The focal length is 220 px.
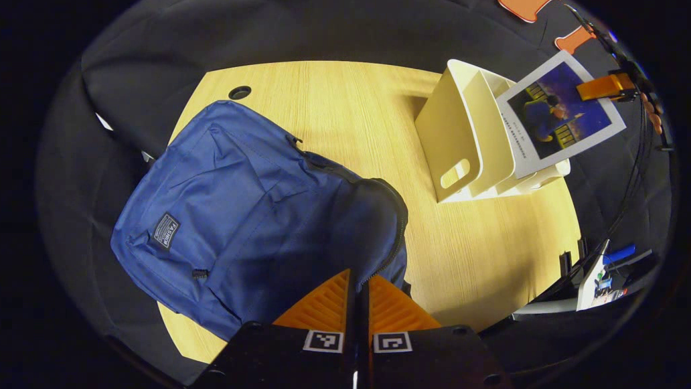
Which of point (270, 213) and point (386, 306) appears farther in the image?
point (270, 213)

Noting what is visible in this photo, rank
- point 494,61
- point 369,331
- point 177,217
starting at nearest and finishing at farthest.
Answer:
1. point 369,331
2. point 177,217
3. point 494,61

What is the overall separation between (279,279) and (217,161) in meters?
0.191

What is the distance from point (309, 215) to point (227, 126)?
0.604ft

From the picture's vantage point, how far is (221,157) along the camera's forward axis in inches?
10.02

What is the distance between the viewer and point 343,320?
0.088m

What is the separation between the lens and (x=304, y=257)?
0.738ft

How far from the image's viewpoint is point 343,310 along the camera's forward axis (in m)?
0.098

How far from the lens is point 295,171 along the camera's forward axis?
260 millimetres

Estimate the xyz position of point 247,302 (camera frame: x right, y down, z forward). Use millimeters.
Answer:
(-116, 145, 203)

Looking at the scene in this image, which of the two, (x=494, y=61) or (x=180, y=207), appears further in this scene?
(x=494, y=61)

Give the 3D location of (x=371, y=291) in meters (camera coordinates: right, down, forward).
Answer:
(0.015, 0.066, 0.115)

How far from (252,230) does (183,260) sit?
0.372 feet

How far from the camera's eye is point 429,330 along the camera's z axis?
0.069 metres

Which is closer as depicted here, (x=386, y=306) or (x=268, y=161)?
(x=386, y=306)

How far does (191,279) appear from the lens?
0.201 metres

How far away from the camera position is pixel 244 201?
25.0cm

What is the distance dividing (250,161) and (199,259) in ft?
0.535

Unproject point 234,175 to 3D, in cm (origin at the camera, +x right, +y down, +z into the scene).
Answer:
(-14.4, -2.6, 25.1)

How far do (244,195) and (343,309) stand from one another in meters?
0.210

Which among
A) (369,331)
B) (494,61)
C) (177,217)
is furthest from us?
(494,61)

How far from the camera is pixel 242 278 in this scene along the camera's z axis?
21.6cm

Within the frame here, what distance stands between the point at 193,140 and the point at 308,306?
0.292 m
